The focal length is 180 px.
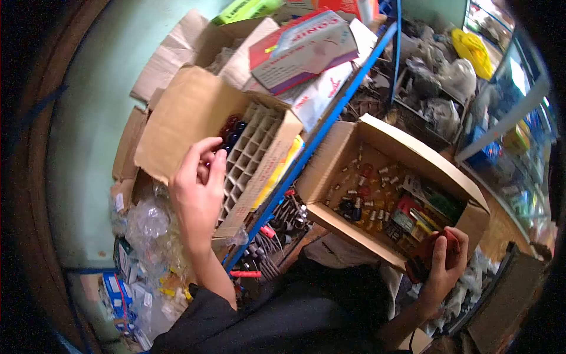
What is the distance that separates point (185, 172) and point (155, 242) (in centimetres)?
36.6

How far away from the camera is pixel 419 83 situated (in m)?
0.695

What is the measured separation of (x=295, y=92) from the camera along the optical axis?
0.975 feet

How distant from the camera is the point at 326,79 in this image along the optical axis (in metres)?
0.285

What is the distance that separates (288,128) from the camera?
0.904 feet

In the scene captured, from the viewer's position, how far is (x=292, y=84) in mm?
285

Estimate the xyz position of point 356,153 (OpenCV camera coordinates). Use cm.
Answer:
(16.4, -6.4, 40.2)

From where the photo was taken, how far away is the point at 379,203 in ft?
1.231

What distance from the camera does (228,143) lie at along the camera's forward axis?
12.40 inches

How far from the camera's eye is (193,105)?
30.9 cm

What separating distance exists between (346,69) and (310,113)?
5.57 inches

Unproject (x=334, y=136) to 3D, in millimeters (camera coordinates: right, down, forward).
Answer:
(97, -90, 352)

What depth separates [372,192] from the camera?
384mm

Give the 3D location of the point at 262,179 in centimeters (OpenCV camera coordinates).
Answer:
(-3.9, -0.2, 29.4)

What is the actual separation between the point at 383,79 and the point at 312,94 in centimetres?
98.4

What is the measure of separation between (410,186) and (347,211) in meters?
0.154
